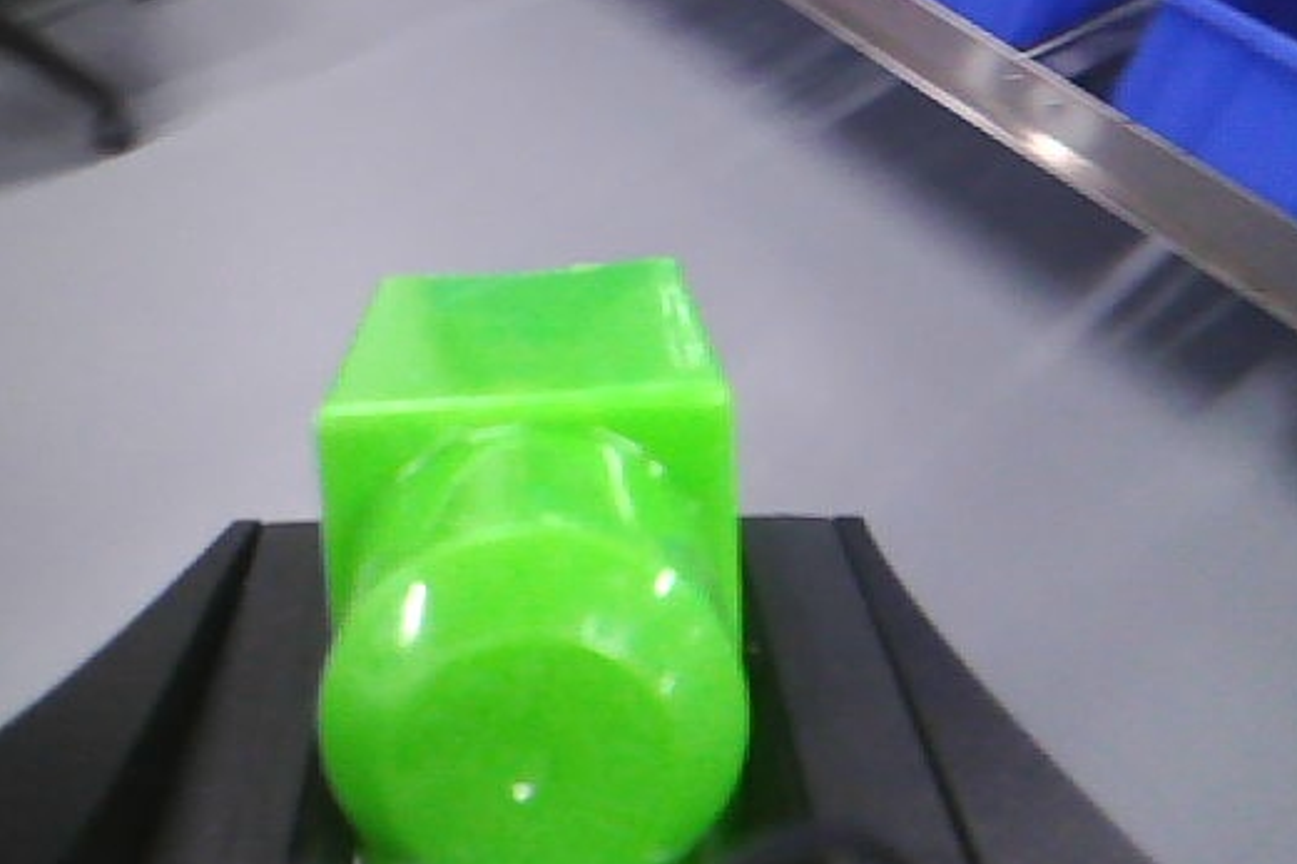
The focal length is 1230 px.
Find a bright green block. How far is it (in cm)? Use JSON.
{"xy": [536, 698], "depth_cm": 8.6}
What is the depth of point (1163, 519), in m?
1.314
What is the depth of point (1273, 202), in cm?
113.2
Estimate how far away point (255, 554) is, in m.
0.116
